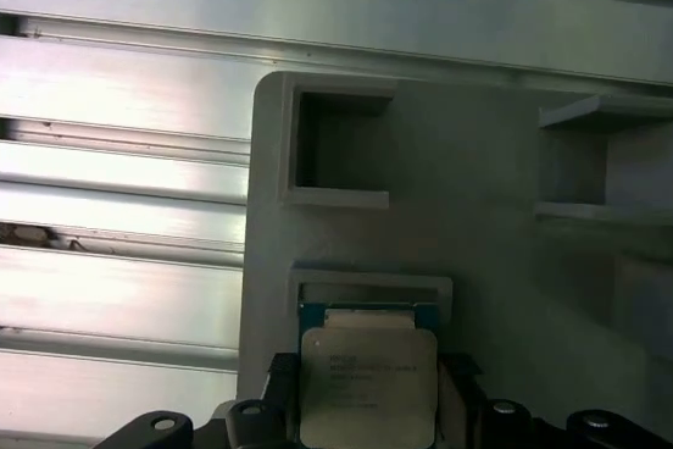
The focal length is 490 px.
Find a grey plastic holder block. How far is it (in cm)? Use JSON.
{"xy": [320, 173], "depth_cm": 17.9}
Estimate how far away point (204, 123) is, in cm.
18.4
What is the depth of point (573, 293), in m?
0.182
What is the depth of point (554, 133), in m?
0.180
